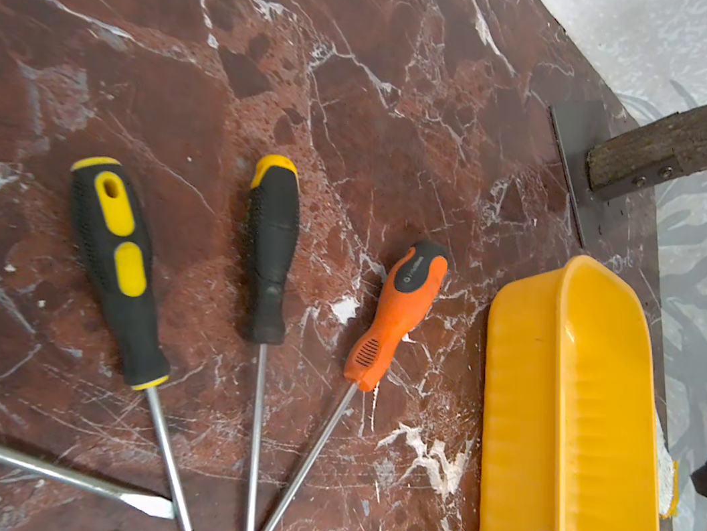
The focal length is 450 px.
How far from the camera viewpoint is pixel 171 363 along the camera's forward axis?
19.1cm

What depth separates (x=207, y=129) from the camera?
8.77 inches

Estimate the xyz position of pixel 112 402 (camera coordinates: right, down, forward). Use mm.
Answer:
(-97, 52, 172)

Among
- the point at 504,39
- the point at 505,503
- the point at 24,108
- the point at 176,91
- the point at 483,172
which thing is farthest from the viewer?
the point at 504,39

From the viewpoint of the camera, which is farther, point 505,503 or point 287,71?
point 505,503

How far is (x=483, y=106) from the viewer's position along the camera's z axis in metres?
0.406

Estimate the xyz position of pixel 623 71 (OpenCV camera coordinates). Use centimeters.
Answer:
(36.1, -24.1, 65.7)

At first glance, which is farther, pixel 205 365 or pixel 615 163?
pixel 615 163

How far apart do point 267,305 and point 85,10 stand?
0.141m

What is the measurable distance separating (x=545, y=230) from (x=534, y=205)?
2.7 cm

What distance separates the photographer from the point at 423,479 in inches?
11.15

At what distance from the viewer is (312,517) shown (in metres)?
0.224

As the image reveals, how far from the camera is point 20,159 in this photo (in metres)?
0.167

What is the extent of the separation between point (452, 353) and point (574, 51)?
1.376 ft

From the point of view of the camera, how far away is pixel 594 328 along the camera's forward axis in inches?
16.41

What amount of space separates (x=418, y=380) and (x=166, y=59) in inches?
8.77

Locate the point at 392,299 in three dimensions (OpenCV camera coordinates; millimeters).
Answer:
(22, 20, 264)

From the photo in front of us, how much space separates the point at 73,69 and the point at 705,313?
796mm

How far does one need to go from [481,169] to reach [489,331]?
0.423ft

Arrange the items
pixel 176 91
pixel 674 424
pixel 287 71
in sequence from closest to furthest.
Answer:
pixel 176 91 < pixel 287 71 < pixel 674 424

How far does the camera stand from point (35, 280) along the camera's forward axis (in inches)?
6.39

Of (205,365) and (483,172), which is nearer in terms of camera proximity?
(205,365)

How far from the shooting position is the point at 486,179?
391 millimetres
